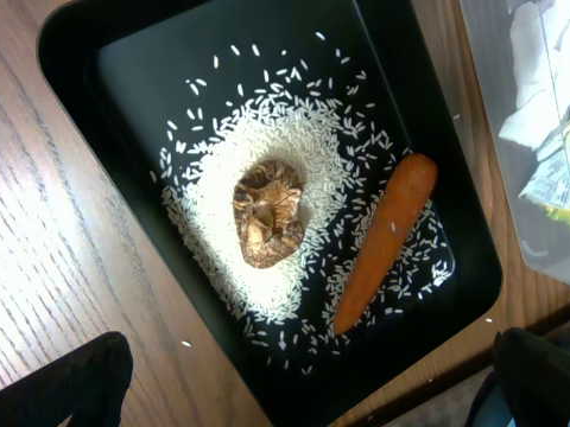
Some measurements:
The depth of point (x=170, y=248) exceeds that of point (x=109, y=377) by 0.150 meters.
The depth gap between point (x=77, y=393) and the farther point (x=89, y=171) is 0.147 meters.
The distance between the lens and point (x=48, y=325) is 0.237 meters.
